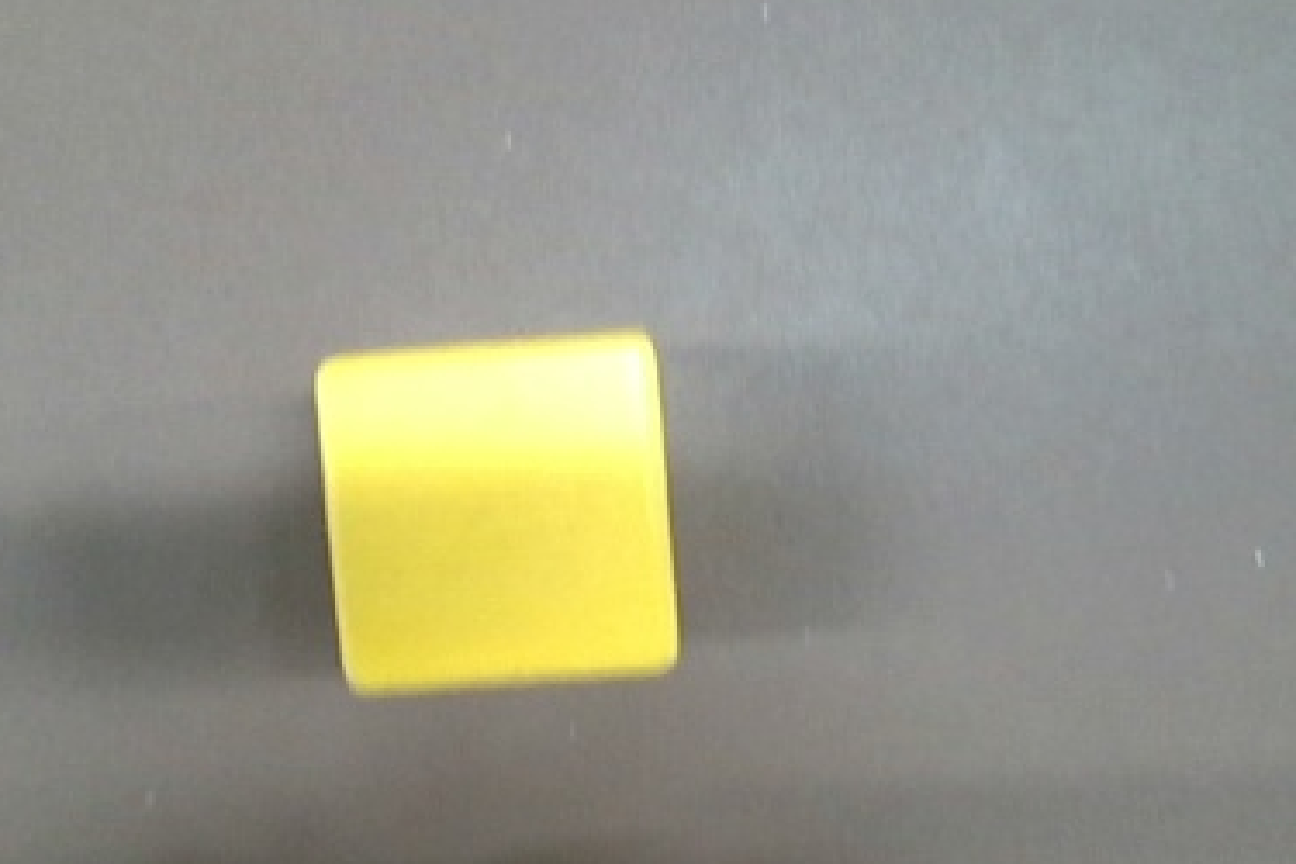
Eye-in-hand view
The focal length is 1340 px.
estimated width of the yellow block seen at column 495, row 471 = 5 centimetres.
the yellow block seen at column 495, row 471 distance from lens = 19 centimetres.
